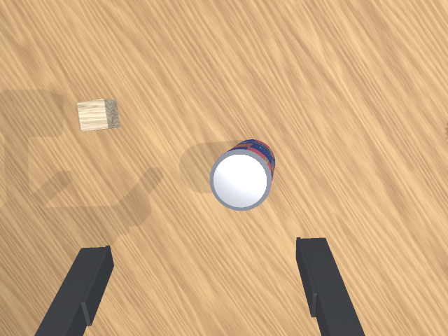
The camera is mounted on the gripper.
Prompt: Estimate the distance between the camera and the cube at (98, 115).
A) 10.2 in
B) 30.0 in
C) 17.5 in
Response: C

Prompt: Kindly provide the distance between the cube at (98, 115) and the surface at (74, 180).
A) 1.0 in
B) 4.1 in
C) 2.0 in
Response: B

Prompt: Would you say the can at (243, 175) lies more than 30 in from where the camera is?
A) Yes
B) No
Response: B

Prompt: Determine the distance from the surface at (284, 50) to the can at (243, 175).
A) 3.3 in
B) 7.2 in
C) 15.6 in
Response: B

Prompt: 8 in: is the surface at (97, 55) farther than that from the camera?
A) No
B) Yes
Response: B

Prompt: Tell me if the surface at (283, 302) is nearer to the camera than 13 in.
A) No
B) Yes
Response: A

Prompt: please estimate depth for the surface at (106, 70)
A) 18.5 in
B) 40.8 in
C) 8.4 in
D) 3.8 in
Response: A

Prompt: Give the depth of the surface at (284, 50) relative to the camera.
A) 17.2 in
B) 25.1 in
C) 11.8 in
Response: A

